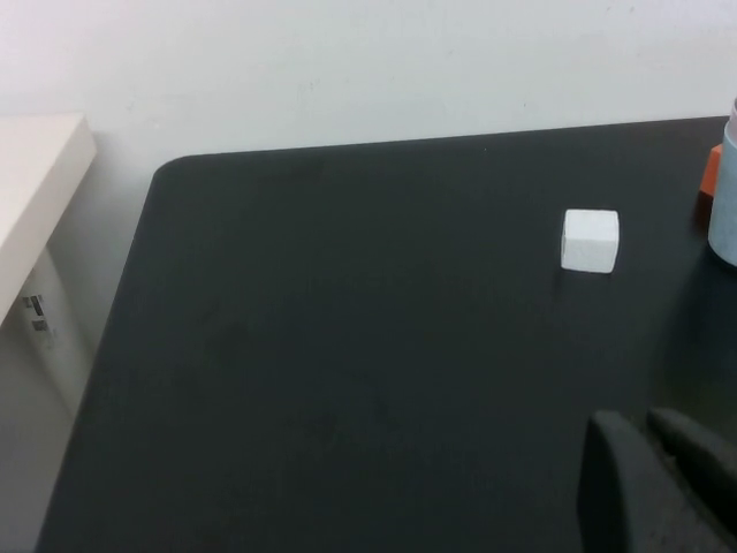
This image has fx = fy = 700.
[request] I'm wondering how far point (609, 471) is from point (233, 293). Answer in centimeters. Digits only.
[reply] 40.6
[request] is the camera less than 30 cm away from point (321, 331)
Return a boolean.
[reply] false
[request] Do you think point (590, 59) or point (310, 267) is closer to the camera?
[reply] point (310, 267)
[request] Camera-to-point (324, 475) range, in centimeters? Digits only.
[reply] 36.4
